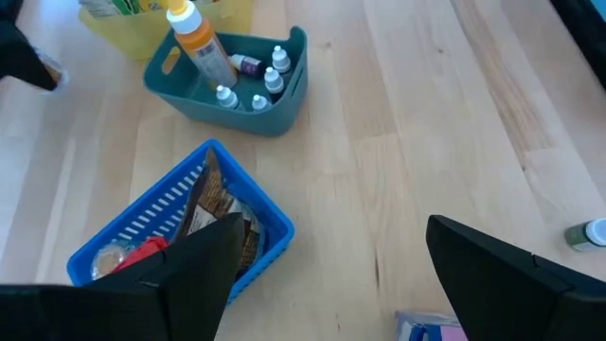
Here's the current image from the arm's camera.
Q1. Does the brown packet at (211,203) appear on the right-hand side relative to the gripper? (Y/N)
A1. N.

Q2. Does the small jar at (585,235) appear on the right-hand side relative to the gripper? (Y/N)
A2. Y.

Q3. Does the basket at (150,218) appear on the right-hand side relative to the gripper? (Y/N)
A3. N.

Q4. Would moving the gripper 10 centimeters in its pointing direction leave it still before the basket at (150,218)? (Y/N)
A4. Y.

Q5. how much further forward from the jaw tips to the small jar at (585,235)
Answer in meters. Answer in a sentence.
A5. In the pointing direction, the distance still to close between the jaws and the small jar at (585,235) is 0.092 meters.

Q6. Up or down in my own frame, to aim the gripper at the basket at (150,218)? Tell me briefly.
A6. The gripper should go down.

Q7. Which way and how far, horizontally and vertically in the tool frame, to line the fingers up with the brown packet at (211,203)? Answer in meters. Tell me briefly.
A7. Shift 0.073 meters left and 0.033 meters down.

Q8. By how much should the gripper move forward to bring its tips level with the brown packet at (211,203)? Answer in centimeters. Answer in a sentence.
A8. The remaining forward travel before the fingers are even with the brown packet at (211,203) is 8.8 centimeters.

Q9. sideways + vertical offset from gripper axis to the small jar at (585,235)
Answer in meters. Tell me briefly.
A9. It's 0.188 meters right and 0.059 meters down.

